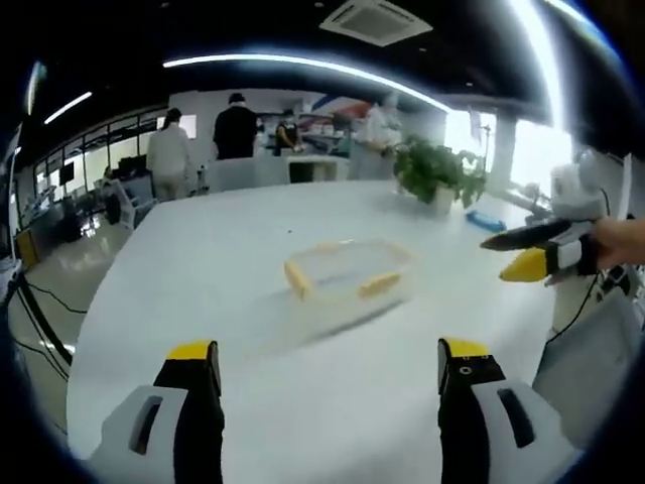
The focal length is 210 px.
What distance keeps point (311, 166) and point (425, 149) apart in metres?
2.67

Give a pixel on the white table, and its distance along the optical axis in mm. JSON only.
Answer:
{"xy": [213, 261], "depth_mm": 399}

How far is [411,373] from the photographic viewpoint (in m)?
0.20

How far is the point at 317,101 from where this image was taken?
3754 mm

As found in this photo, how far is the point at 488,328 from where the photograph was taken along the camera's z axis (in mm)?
243

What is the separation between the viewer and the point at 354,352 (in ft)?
0.76

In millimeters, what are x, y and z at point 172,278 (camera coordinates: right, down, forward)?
(-305, 70, 333)

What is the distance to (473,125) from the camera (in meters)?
1.40

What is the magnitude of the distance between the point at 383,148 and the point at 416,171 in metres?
0.84

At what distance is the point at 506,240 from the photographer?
199 millimetres

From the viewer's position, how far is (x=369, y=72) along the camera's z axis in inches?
112.17

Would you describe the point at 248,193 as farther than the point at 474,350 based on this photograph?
Yes

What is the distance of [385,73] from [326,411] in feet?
14.46

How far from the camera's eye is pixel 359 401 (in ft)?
0.56

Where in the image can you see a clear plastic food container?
(349, 275)

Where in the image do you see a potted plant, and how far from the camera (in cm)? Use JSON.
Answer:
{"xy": [435, 173], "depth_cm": 63.8}

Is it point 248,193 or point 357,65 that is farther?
point 357,65

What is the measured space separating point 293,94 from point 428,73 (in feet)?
9.13

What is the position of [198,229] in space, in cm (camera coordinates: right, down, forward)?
(-38.6, -4.1, 54.7)

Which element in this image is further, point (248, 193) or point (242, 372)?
point (248, 193)
